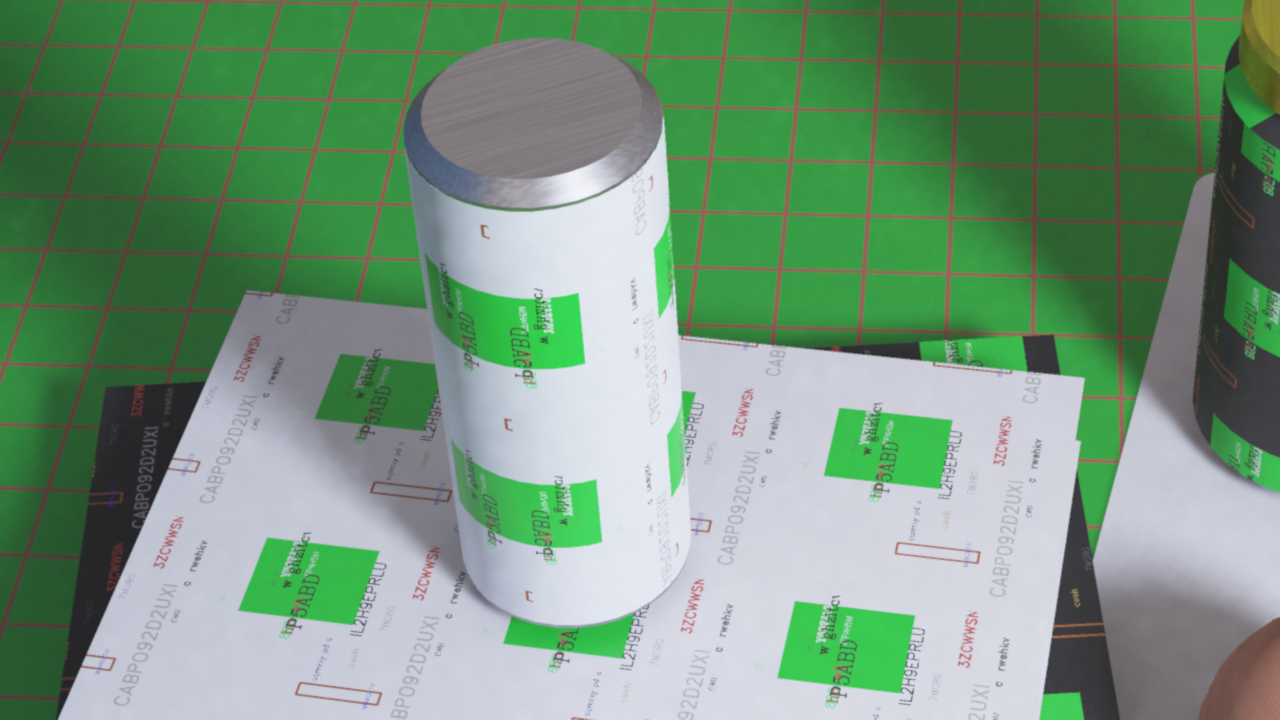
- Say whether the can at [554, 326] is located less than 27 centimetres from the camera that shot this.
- No
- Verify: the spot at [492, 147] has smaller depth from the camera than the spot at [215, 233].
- Yes
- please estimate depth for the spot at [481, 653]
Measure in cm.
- 69.3 centimetres
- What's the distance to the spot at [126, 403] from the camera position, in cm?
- 79.1 centimetres
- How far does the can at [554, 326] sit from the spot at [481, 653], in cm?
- 10.0 centimetres
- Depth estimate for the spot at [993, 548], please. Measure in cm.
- 70.7 centimetres
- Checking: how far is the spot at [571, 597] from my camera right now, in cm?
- 68.4 centimetres
